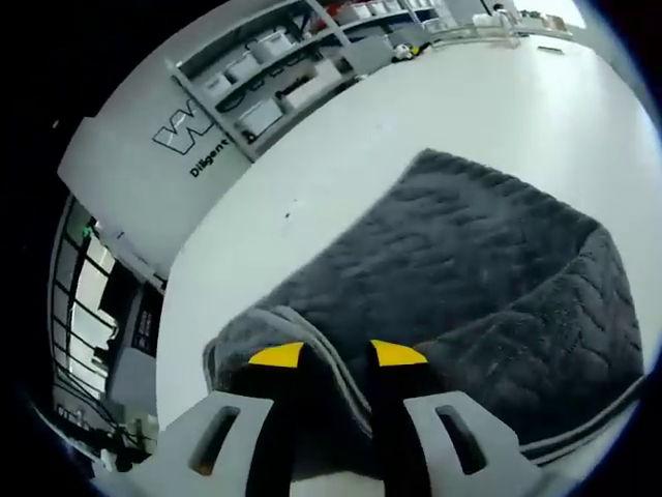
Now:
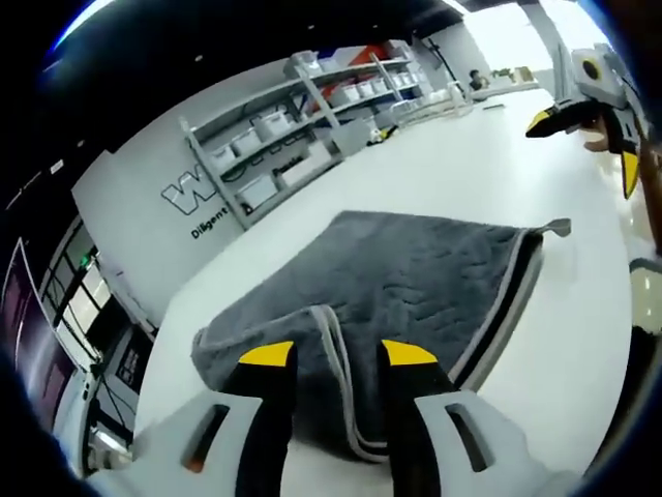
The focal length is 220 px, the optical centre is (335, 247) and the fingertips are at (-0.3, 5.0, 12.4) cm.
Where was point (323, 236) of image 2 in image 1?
[399, 191]
